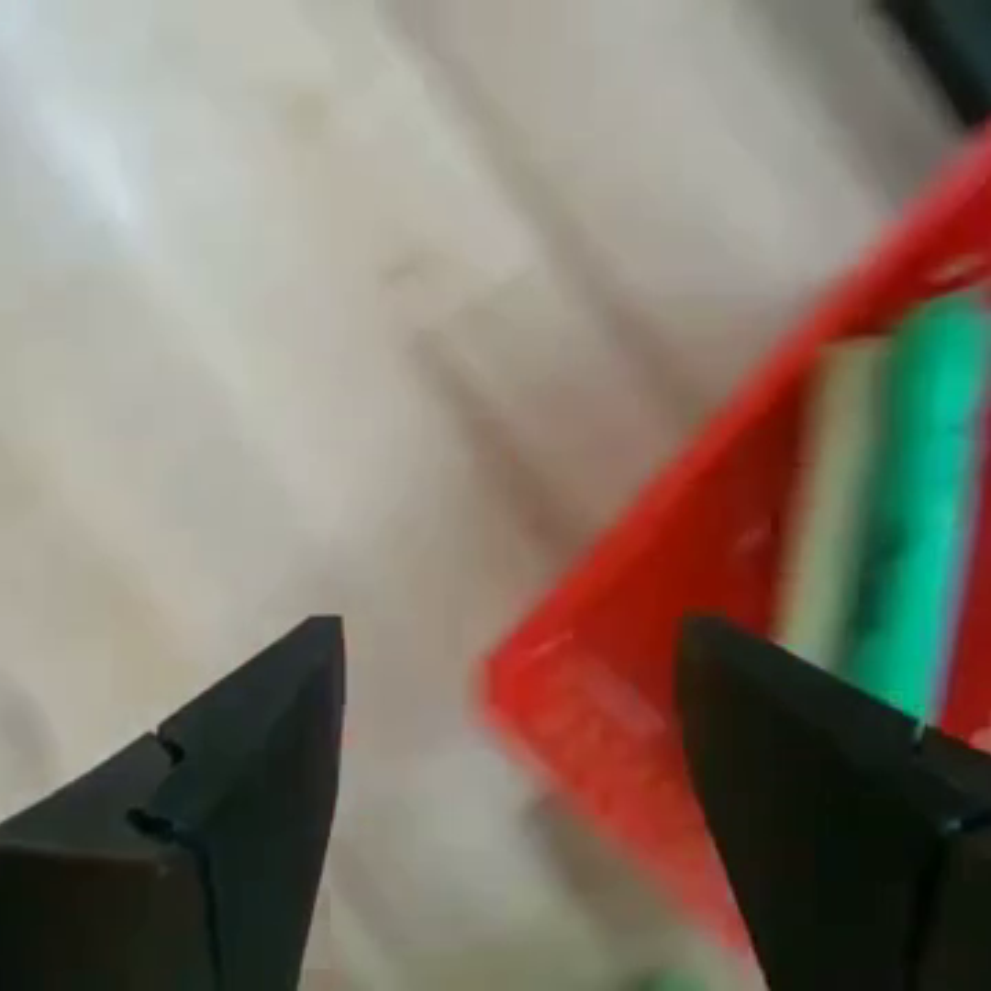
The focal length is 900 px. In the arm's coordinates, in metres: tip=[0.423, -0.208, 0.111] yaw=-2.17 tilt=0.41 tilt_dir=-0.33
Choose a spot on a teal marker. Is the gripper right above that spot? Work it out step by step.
Teal marker: pixel (942, 367)
Going straight down, the gripper lands at: (530, 604)
Error right in the picture ≈ 0.082 m
Error up in the picture ≈ 0.047 m
Picture right, in the arm's axes = (cos(yaw), sin(yaw)) = (cos(-2.17), sin(-2.17)) = (-0.564, -0.826)
Picture up, in the arm's axes = (-sin(yaw), cos(yaw)) = (0.826, -0.564)
Move = error right · picture right + error up · picture up = 0.082 · (-0.564, -0.826) + 0.047 · (0.826, -0.564) = (-0.007, -0.094) m
Goal = tip + move = (0.423, -0.208) + (-0.007, -0.094) = (0.416, -0.302) m
Length of the move = √((-0.007)² + (-0.094)²) = 0.094 m
Lined up (within 0.02 m)? 0.094 ≥ 0.02, so no
